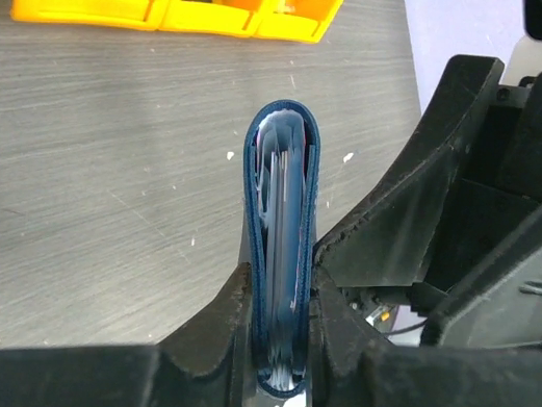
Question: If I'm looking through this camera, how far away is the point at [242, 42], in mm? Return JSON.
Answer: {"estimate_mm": 519}

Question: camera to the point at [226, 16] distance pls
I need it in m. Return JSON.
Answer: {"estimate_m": 0.448}

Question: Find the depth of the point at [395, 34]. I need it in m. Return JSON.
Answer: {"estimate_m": 0.804}

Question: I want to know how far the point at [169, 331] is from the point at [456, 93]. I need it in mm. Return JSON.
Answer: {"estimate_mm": 342}

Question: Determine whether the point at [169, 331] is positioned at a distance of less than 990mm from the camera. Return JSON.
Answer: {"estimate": true}

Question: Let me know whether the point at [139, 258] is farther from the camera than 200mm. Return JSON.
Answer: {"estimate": true}

